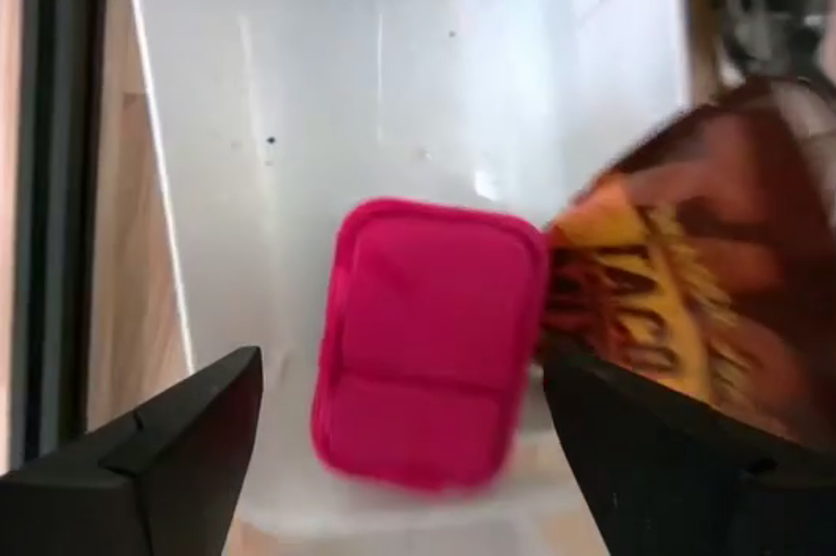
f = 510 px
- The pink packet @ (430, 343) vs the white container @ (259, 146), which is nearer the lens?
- The pink packet
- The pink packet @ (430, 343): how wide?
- 4.6 centimeters
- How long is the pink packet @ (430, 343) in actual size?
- 6.5 centimeters
